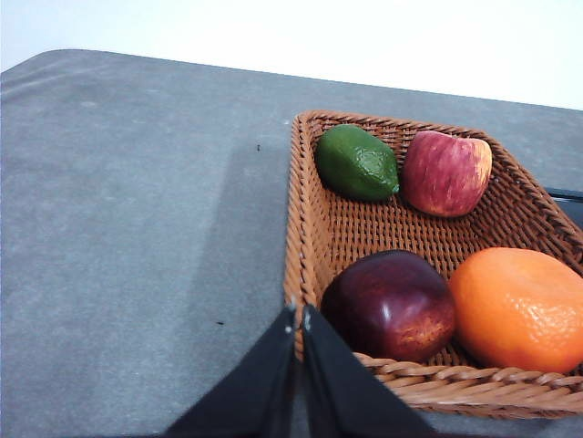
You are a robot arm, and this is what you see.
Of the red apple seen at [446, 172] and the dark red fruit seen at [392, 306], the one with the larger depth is the red apple.
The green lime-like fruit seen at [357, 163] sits 34.5 cm from the camera.
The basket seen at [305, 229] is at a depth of 23.9 cm.
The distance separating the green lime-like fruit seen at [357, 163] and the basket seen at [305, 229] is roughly 12.5 cm.
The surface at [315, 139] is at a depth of 38.4 cm.
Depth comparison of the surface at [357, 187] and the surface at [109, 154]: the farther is the surface at [109, 154].
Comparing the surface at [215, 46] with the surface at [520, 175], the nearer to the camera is the surface at [520, 175].
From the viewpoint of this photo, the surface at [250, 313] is 26.9 cm away.
